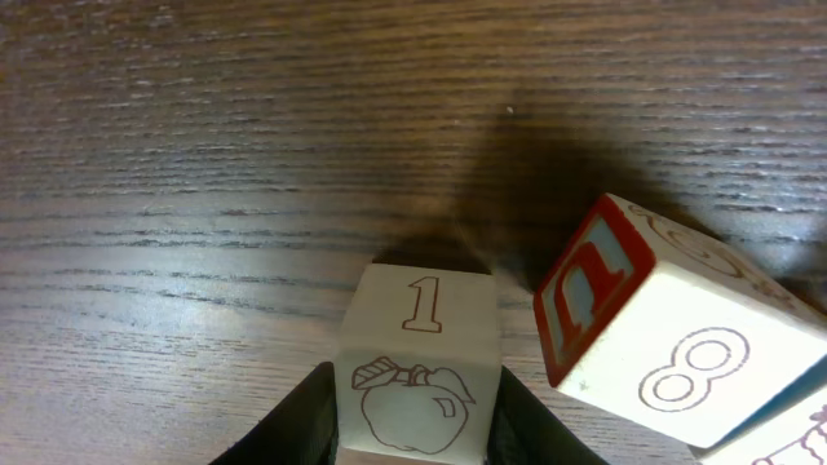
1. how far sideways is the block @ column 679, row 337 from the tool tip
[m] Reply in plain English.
Should be 0.042 m right.
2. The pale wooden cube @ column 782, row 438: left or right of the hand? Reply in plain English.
Right, judging by the image.
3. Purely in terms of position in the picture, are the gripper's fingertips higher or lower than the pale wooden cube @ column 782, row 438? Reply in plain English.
In the picture, the gripper's fingertips appear higher than the pale wooden cube @ column 782, row 438.
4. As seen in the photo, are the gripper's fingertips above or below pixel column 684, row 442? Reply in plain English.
In the photo, the gripper's fingertips are above pixel column 684, row 442.
